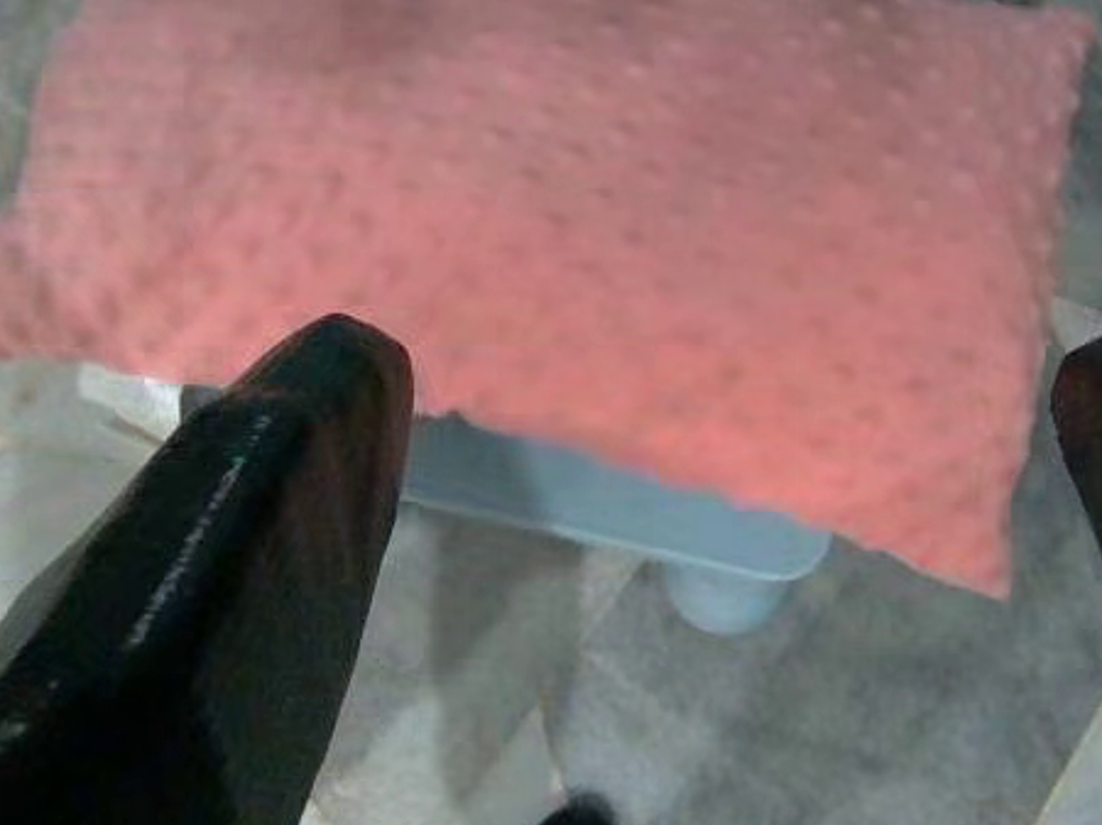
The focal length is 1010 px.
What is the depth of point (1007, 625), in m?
0.694
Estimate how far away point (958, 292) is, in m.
0.382
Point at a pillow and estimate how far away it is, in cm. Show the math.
Pixel: (689, 201)
Edges: (47, 69), (1043, 305)
Apparent span = √((1043 − 47)² + (305 − 69)²) = 1024 px
True span ≈ 40.4 cm
Distance = focal length × true span ÷ apparent span = 1010 × 40.4 ÷ 1024 = 39.8 cm
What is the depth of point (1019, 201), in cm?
39.6
